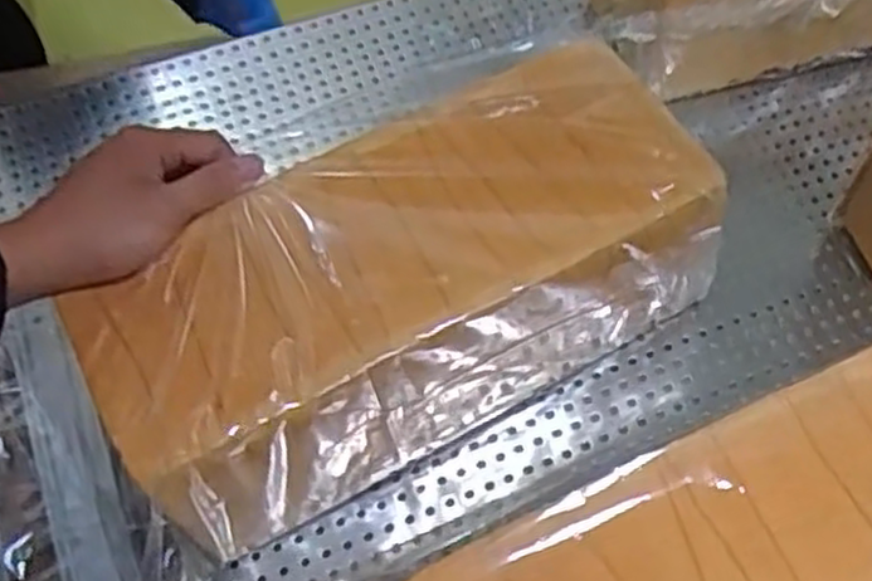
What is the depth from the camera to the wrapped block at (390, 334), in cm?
54.2
